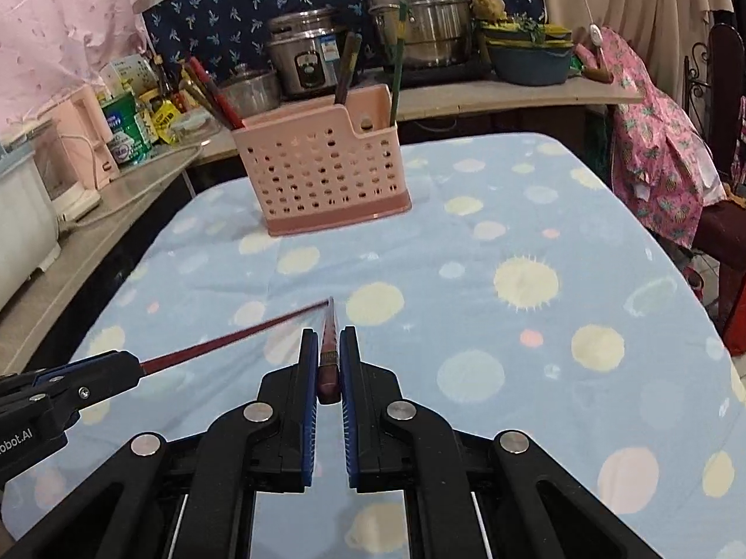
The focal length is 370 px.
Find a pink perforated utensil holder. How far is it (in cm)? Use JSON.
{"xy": [327, 168], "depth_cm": 40.8}
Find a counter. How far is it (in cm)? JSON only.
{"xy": [503, 94], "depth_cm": 68.0}
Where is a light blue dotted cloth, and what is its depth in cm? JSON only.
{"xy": [533, 280], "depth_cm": 28.7}
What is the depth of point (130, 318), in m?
0.398
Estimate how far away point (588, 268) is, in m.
0.275
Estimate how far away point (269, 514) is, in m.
0.186
